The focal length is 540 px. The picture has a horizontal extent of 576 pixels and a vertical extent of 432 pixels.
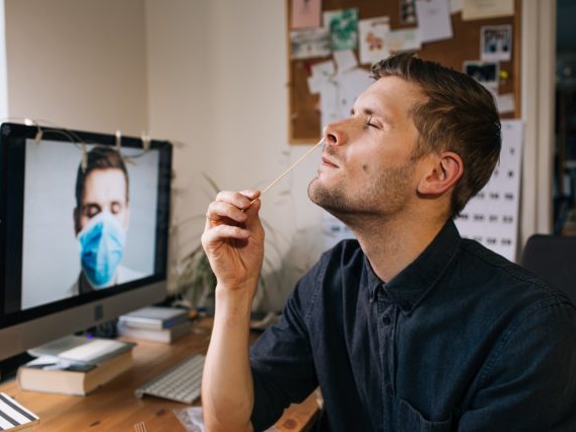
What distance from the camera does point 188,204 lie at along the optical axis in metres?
2.22

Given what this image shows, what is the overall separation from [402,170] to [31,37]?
3.98ft

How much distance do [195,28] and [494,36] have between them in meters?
1.11

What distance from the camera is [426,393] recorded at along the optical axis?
99 cm

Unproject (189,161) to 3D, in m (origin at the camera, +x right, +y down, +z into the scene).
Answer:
(-0.40, -0.22, 2.20)

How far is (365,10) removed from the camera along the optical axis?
191 centimetres

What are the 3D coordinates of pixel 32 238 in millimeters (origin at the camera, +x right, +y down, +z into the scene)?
(-593, 53, 1251)

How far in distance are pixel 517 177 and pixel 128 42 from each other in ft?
4.91

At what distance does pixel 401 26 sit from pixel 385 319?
1187 mm

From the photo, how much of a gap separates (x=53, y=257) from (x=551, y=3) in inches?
65.8

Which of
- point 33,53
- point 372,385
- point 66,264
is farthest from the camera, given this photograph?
point 33,53

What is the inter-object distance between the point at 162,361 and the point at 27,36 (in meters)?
1.04

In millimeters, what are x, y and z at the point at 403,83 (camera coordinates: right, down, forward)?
(232, -267, 1104)

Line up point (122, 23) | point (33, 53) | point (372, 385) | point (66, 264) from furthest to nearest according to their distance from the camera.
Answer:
point (122, 23) → point (33, 53) → point (66, 264) → point (372, 385)

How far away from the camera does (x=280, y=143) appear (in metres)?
2.07

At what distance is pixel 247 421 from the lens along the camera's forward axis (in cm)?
109

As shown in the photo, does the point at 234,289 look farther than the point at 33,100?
No

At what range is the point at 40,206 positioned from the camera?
1.26m

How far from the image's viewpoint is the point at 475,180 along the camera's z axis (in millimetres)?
1131

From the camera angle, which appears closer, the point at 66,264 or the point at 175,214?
the point at 66,264

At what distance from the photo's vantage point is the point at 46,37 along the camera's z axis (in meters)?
1.67

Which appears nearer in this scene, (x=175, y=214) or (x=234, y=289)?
(x=234, y=289)

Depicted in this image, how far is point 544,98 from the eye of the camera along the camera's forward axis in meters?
1.77
